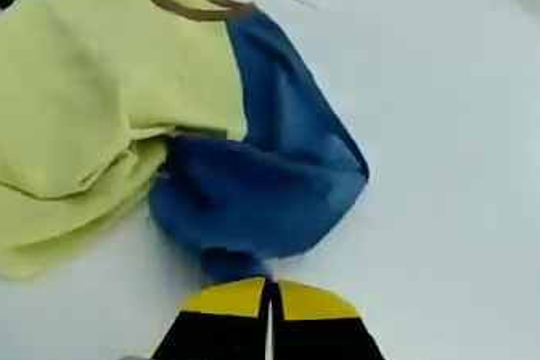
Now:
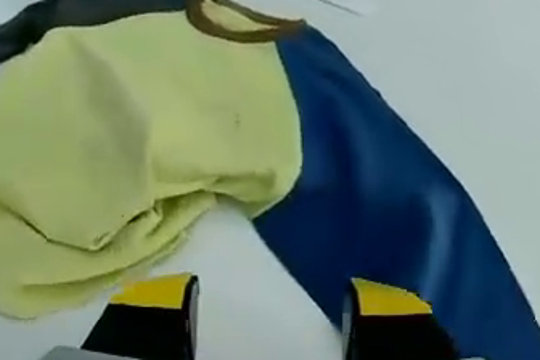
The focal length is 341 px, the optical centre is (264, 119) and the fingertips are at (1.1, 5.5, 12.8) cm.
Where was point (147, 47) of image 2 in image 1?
[110, 18]
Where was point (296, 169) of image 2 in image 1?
[242, 131]
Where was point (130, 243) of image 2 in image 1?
[110, 186]
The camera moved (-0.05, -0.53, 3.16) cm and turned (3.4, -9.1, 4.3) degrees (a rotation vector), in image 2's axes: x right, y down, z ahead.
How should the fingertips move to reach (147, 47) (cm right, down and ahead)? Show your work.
Same point in image 1: (110, 18)
Lens distortion: too large to triangulate
Depth by eye ≈ 30.7 cm
Right of the camera ≈ -11.3 cm
Down from the camera ≈ -6.9 cm
Offset = (right, down, depth) − fingertips = (-11.3, -6.9, 30.7) − (1.1, 5.5, 12.8) = (-12.4, -12.4, 17.9) cm
Would the fingertips close on that exact spot? no
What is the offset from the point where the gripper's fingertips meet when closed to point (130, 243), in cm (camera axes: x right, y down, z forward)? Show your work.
Same point in image 1: (110, 186)
Lens distortion: too large to triangulate
Depth by eye ≈ 16.9 cm
Right of the camera ≈ -7.4 cm
Down from the camera ≈ 6.9 cm
Offset = (right, down, depth) − fingertips = (-7.4, 6.9, 16.9) − (1.1, 5.5, 12.8) = (-8.5, 1.4, 4.1) cm
Would the fingertips close on that exact spot? no
